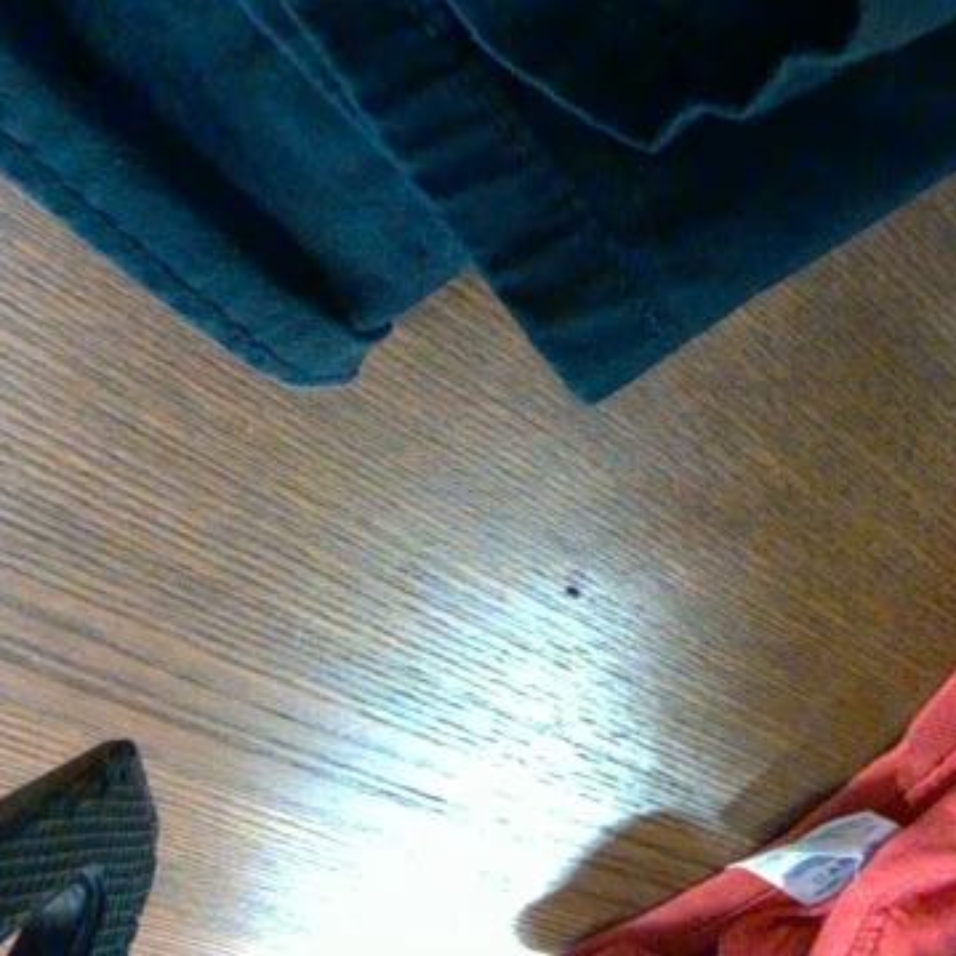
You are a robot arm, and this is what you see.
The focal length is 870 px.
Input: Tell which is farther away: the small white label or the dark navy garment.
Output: The small white label is deeper.
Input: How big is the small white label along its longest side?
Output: I make the small white label about 32 mm.
